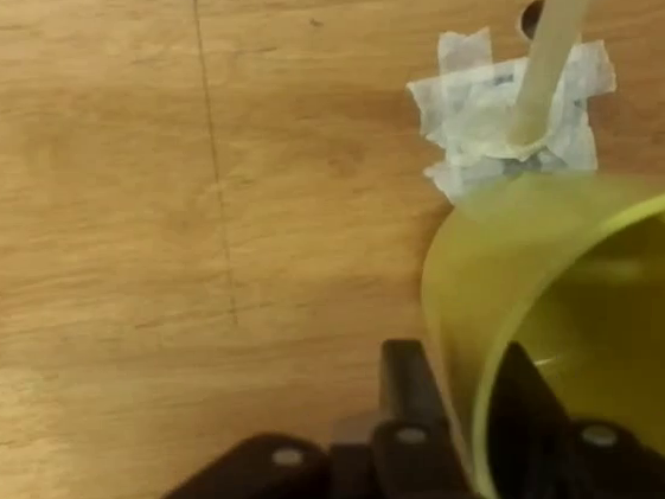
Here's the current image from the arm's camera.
Work out how much farther the point at (447, 353) lies from the camera than the point at (607, 429) does.
Answer:
Approx. 1.3 inches
Work out how much farther the point at (178, 226) lies from the camera than the pale peg at (562, 14) does.
Answer:
Approx. 2.5 inches
Work out how much farther the point at (478, 62) lies from the camera than the point at (616, 453) does.
Answer:
Approx. 3.2 inches
Check: the point at (39, 430) nearer than 3.8 inches to camera? (Y/N)
Answer:
N
I need the actual distance from the pale peg at (562, 14) to the point at (263, 42), not the on-screen one.
Answer:
Approx. 3.0 inches
